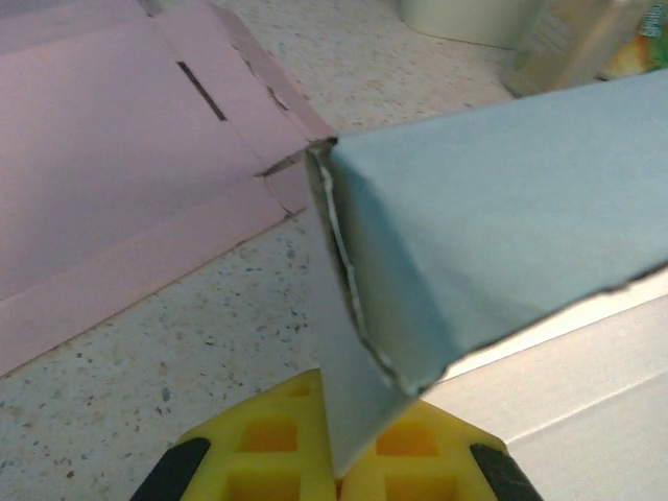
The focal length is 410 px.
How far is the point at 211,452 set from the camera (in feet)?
0.196

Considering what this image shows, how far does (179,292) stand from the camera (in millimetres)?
191

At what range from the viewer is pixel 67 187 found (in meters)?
0.194

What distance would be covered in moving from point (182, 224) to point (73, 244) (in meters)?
0.048

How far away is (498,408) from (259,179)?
156 millimetres

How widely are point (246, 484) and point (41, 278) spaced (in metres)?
0.167

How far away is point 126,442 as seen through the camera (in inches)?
6.21

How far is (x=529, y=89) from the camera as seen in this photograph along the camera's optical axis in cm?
27.9

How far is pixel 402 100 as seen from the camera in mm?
277

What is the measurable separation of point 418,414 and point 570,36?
0.265 metres

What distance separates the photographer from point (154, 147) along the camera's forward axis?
0.212m

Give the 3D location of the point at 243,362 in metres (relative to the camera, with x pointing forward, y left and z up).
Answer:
(0.179, 0.040, -0.050)

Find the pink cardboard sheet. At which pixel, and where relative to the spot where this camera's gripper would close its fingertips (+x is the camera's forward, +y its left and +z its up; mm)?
(104,157), offset (111, 117, 81)

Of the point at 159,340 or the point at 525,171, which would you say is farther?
the point at 159,340

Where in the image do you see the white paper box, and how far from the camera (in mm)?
[501,230], 47 mm

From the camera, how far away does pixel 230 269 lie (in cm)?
20.0

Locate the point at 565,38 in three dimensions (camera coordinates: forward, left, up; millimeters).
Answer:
(244, -140, 129)

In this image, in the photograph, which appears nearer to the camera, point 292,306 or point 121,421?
point 121,421

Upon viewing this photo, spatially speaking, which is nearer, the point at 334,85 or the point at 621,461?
the point at 621,461
